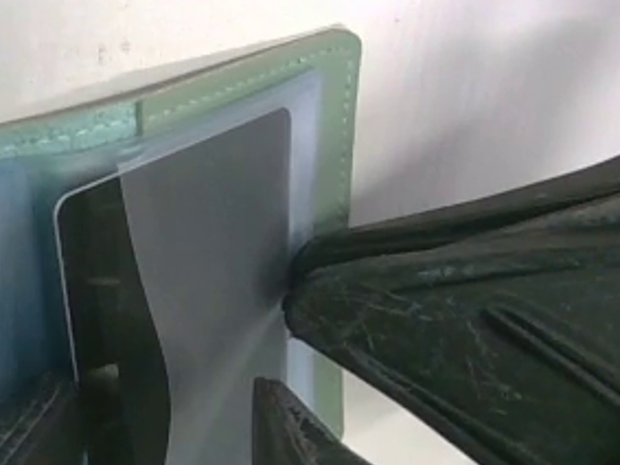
What's the distance to the spot at 340,391 from the camera position? Give it in m. 0.215
Given 0.18 metres, is the spot at 612,40 nearer the camera than that? (Y/N) N
Could you estimate how far the spot at 198,29 is from the camera? Give it in m. 0.144
What's the z-distance of the spot at 540,297 from the camera? Give it in m. 0.156
what is distance of the spot at 154,16 to the camera
Give it in m. 0.137
how far the spot at 154,16 from the spot at 198,29
Give it in m. 0.010
